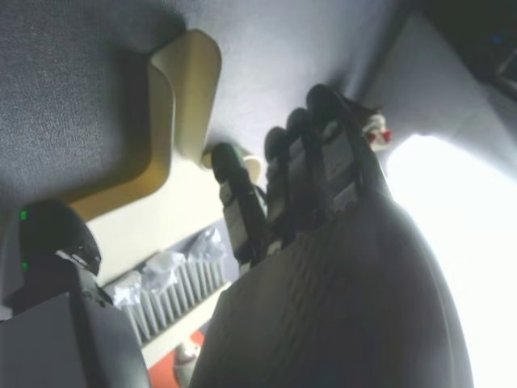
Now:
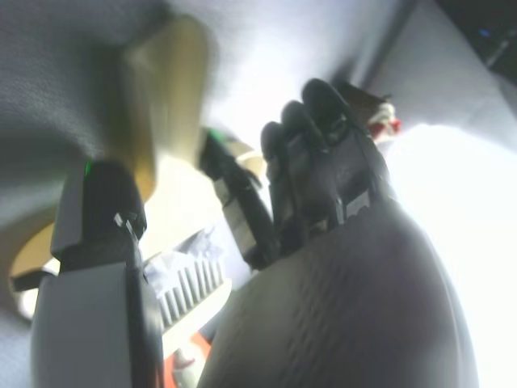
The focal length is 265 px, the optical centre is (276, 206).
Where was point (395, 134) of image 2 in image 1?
[386, 144]
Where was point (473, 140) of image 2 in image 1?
[464, 149]
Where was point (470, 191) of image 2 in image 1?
[463, 199]
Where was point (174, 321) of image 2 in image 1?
[176, 318]
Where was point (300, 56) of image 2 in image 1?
[291, 74]
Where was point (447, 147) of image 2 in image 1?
[439, 156]
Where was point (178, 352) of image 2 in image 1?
[179, 347]
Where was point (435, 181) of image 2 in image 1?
[429, 189]
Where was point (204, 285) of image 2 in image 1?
[205, 286]
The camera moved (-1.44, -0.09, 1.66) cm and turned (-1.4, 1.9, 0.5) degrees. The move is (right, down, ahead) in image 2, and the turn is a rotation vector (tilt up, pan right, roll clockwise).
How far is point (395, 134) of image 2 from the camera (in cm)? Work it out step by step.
Match in image 1: (386, 144)
Lens distortion: small
Corrected for the turn = (386, 144) rotated by (1.4, -1.9, -0.5) degrees = (376, 137)
Parallax in x = 376 - 395 = -19 px
Pixels from centre = 376 - 276 = 100 px
Depth = (focal length * move right - pixels from centre * move ahead) / parallax = (265 * (-1.44) - 100 * 1.66) / (-19) = (-381.6 - 166) / (-19) = -547.6 / (-19) = 28.8 cm
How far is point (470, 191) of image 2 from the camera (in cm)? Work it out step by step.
Match in image 1: (463, 199)
Lens distortion: small
Corrected for the turn = (463, 199) rotated by (1.4, -1.9, -0.5) degrees = (450, 191)
Parallax in x = 450 - 470 = -20 px
Pixels from centre = 450 - 276 = 174 px
Depth = (focal length * move right - pixels from centre * move ahead) / parallax = (265 * (-1.44) - 174 * 1.66) / (-20) = (-381.6 - 288.84) / (-20) = -670.44 / (-20) = 33.5 cm
